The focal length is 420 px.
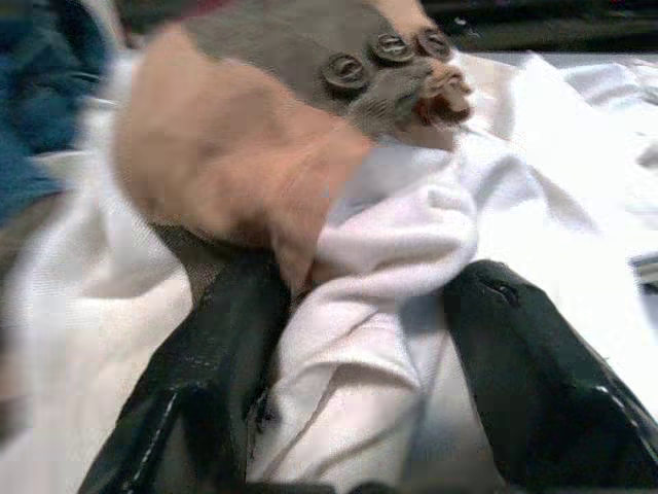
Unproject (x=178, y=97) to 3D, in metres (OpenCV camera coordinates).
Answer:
(-0.034, -0.033, 0.094)

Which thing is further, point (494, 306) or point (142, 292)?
point (142, 292)

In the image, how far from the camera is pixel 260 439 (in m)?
0.079

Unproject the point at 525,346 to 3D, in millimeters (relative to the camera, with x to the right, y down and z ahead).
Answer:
(31, 16, 68)

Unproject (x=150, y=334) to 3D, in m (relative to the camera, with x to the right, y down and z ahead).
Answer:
(-0.044, 0.021, 0.102)

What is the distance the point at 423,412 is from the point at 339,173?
5.1 cm

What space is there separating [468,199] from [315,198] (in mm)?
38

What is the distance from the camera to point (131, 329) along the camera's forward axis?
103 mm

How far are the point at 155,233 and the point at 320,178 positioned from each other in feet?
0.170

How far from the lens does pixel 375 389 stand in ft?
0.255

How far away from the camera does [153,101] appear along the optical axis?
9.4 cm

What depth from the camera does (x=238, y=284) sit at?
8.0 cm

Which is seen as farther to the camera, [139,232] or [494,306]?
[139,232]

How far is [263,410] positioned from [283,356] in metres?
0.010

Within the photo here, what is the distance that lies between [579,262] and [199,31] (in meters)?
0.116

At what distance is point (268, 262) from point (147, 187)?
3.4 centimetres

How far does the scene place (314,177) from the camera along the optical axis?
0.083 m

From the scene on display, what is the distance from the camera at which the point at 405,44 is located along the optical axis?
0.326ft

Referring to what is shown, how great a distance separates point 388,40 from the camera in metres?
0.100

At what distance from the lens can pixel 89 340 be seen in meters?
0.101

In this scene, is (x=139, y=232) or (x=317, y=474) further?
(x=139, y=232)
